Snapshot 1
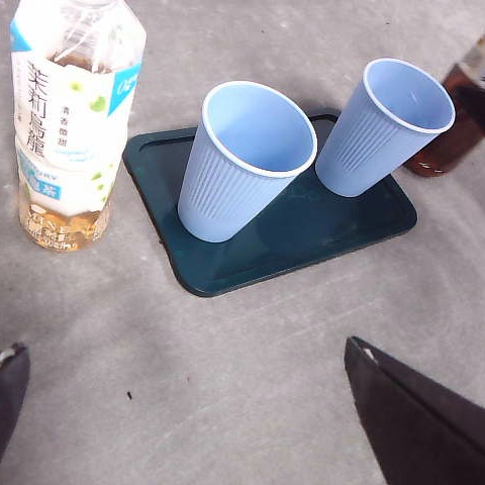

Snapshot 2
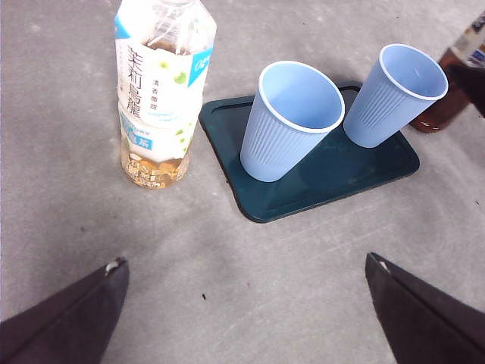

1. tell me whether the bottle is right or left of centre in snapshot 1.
left
